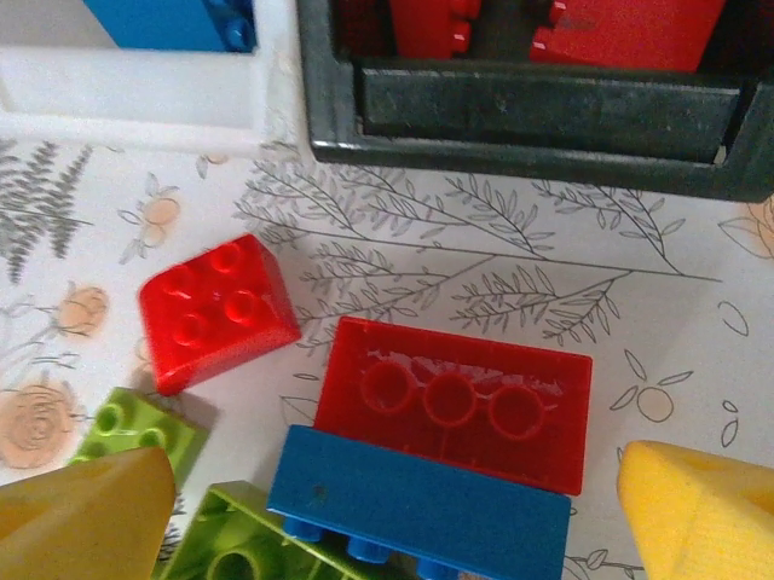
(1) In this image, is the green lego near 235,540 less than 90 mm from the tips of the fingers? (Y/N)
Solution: Y
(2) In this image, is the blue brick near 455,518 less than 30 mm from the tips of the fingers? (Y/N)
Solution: Y
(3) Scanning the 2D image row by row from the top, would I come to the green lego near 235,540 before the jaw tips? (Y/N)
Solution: N
